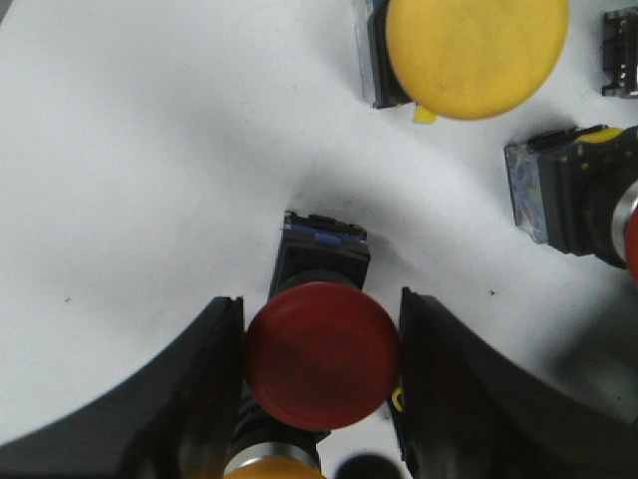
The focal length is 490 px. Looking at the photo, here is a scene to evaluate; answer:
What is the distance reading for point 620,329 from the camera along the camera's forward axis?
210 mm

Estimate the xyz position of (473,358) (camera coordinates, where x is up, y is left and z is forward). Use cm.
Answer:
(-2.5, -2.7, 8.8)

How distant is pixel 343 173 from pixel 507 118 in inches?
2.54

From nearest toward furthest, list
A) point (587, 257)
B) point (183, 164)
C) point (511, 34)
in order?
point (511, 34)
point (183, 164)
point (587, 257)

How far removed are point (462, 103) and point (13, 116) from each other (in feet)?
0.490

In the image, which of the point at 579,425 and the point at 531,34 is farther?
the point at 531,34

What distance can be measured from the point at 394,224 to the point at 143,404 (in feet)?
0.434

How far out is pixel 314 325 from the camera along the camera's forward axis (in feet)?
0.375

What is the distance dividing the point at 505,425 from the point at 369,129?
128 mm

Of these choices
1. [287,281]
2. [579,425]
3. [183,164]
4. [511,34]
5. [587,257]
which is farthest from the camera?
[587,257]

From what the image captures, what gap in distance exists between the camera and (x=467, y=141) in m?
0.184

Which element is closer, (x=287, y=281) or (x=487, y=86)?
(x=487, y=86)

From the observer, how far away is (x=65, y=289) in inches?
7.33

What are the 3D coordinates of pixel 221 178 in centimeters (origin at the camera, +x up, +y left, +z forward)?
(1.4, 3.6, 18.0)

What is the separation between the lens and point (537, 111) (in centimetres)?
18.3

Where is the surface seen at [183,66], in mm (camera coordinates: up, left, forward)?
(52, 47, 168)

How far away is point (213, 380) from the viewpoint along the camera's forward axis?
0.308ft

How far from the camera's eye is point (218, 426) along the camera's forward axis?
0.100 m

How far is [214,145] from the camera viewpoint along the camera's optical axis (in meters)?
0.177

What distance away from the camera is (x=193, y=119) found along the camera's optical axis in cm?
17.3

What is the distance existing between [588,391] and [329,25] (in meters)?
0.189

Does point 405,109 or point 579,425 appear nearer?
point 579,425

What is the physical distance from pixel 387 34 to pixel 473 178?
0.097 metres
